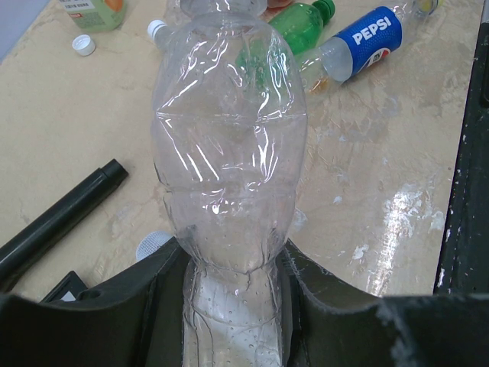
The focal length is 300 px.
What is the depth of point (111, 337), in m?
0.059
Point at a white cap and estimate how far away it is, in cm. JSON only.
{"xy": [84, 45], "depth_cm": 46.3}
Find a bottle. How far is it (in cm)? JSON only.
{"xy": [95, 15], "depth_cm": 45.7}
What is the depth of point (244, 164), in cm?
9.2
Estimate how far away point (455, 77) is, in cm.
35.7
